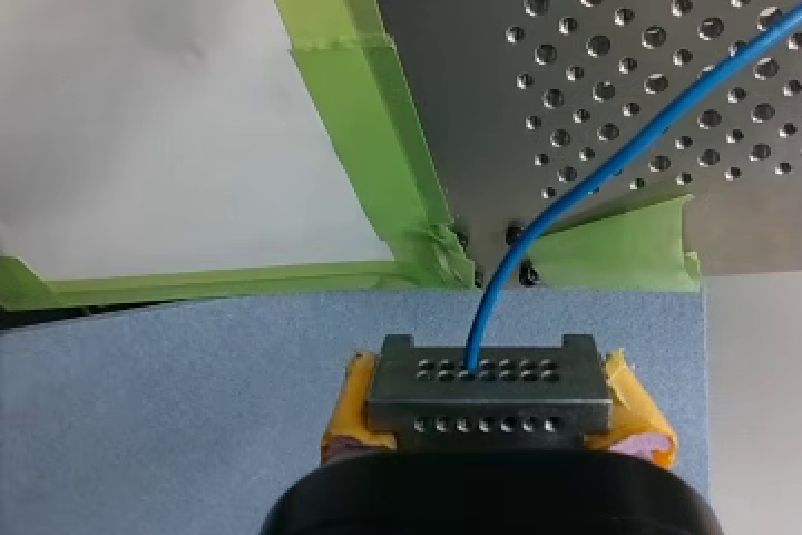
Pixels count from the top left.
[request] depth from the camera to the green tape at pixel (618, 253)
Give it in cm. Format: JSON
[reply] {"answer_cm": 32.2}
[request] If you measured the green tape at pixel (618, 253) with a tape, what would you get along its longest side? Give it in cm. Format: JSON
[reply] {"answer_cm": 7.5}
